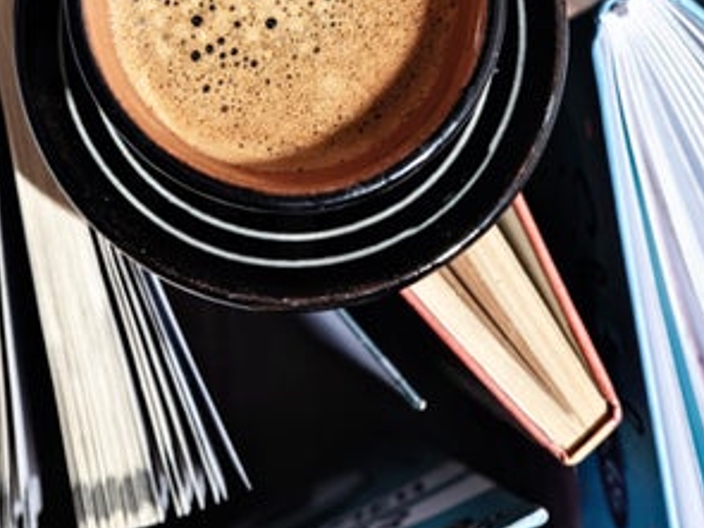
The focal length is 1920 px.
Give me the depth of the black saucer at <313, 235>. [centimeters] Roughly 46.2 cm.
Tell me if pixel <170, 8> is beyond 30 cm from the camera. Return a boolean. true
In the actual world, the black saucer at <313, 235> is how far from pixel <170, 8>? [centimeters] They're about 6.8 cm apart.
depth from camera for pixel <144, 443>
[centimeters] 50.2 cm.
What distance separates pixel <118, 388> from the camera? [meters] 0.498 m, roughly.
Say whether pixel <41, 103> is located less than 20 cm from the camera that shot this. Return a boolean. false
